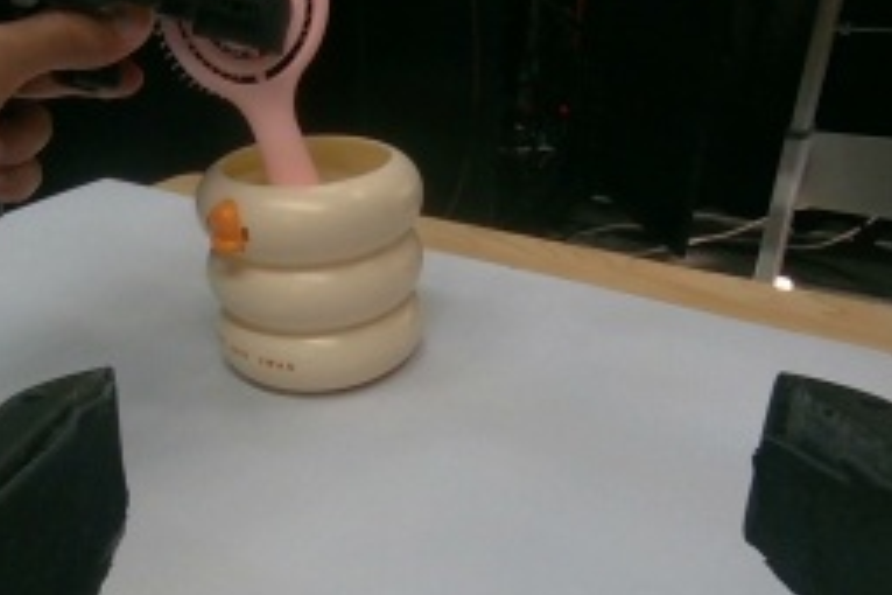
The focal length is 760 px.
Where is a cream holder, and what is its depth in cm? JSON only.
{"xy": [316, 246], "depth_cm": 31.4}
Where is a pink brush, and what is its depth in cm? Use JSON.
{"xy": [250, 78], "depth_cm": 32.7}
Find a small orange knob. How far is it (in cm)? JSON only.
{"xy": [222, 222], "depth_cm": 31.6}
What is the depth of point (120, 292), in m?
0.47
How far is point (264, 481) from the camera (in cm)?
30.7
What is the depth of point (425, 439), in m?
0.33
